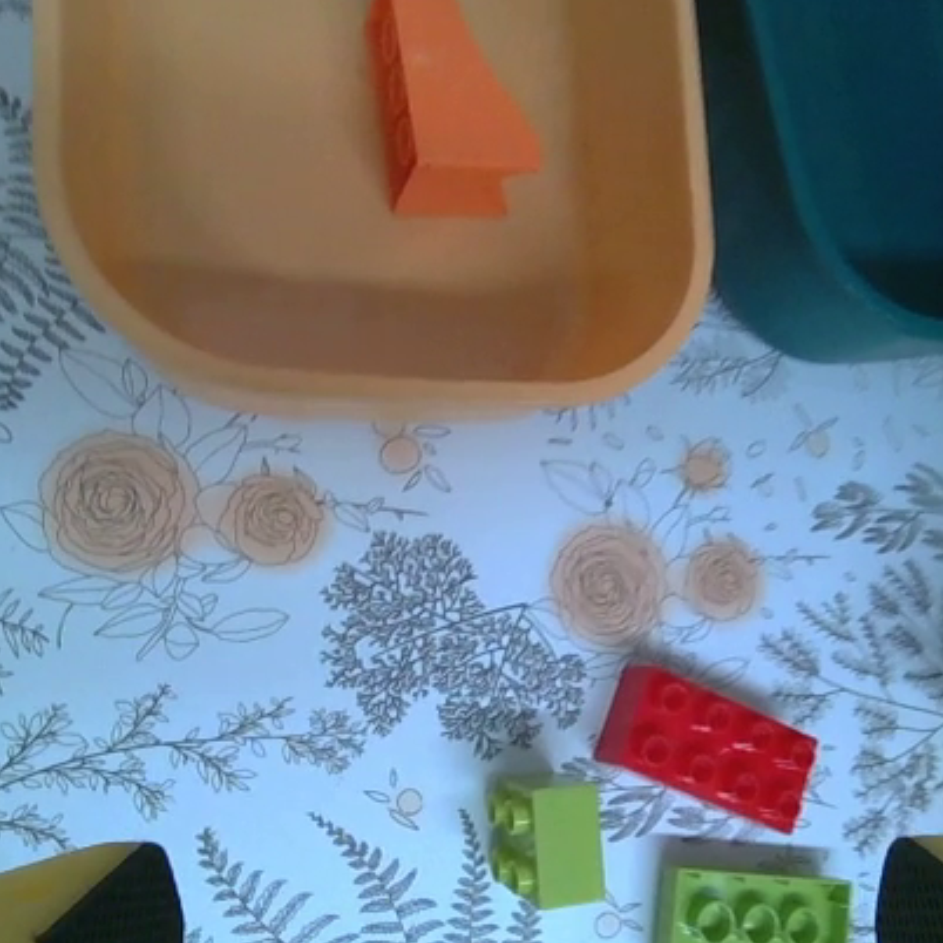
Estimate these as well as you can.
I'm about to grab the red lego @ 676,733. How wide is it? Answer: About 3.0 centimetres, judging by the image.
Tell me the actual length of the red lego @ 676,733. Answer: Around 6.6 centimetres long.
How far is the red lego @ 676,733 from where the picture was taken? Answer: 27.2 centimetres.
